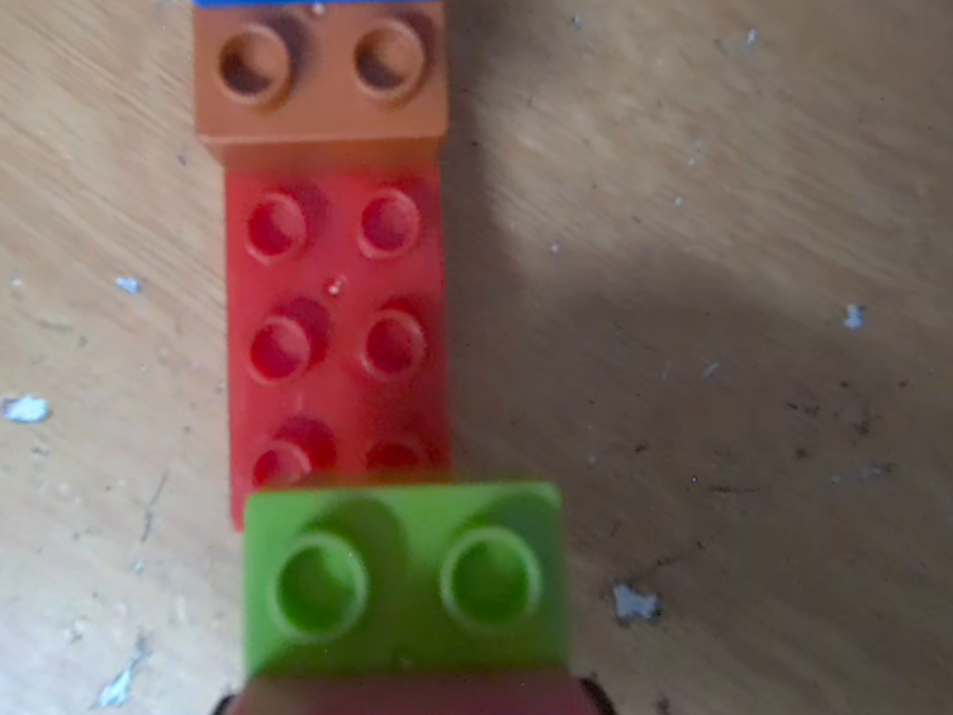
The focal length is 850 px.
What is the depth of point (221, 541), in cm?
13.8
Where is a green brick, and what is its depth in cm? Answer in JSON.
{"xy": [396, 577], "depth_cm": 8.2}
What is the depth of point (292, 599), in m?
0.08
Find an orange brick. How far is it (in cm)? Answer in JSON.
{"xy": [319, 80], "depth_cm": 10.5}
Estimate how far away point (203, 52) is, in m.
0.10
